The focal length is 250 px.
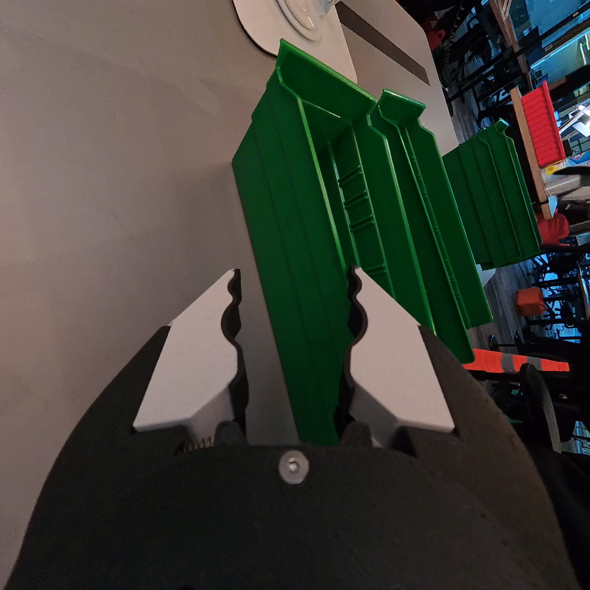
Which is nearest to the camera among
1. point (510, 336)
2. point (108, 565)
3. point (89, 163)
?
point (108, 565)

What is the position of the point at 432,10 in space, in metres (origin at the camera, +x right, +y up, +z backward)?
(1.336, 2.764, -2.406)

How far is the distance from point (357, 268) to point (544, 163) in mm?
2014

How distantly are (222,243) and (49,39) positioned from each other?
16.3cm

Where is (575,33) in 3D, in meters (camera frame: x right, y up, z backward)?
(4.614, 4.301, -4.069)

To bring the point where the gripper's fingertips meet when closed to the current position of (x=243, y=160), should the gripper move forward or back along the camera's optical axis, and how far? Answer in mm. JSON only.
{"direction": "forward", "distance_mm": 57}

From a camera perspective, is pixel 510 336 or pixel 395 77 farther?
pixel 510 336

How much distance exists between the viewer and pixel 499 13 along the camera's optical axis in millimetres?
2283

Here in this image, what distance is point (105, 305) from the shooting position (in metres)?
0.155

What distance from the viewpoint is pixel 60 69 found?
16.1cm

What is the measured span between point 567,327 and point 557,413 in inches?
145.66

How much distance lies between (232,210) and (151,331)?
0.404ft

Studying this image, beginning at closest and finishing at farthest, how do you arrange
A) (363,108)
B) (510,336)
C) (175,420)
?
1. (175,420)
2. (363,108)
3. (510,336)

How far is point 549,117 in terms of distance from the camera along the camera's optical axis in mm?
1338

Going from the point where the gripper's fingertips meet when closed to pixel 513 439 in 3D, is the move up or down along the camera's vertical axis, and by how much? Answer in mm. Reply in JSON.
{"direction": "down", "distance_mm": 49}

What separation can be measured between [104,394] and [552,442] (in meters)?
0.721

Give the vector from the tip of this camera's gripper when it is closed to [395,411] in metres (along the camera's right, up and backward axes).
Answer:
(0.025, -0.045, 0.089)

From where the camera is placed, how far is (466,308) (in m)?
0.326

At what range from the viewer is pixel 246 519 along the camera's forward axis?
4.3 centimetres

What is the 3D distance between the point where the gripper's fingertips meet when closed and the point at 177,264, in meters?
0.095

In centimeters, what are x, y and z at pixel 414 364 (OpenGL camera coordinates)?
(3.6, -2.1, -7.6)

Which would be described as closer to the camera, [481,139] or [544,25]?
[481,139]

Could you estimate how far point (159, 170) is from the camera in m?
0.190

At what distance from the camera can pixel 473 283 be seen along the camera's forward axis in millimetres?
314

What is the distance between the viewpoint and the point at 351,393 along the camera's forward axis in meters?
0.071

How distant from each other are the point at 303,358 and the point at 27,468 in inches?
6.38
